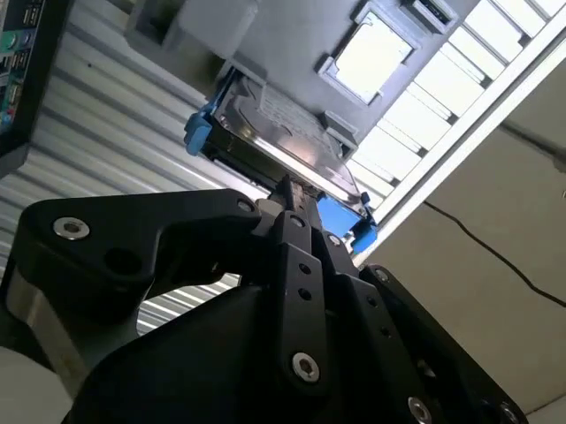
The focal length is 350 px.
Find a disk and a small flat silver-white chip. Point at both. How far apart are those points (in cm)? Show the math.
Disk: pixel (283, 123), depth ≈ 21.7 cm
Small flat silver-white chip: pixel (372, 56), depth ≈ 27.6 cm
Gap in the image plane ≈ 9.8 cm
Depth gap = 27.6 - 21.7 = 5.9 cm
Distance = √(gap in the image plane² + depth gap²) = √(9.8² + 5.9²) = 11.4 cm
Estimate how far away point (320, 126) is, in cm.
29.0
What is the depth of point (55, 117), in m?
0.32
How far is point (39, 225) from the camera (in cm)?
6.8
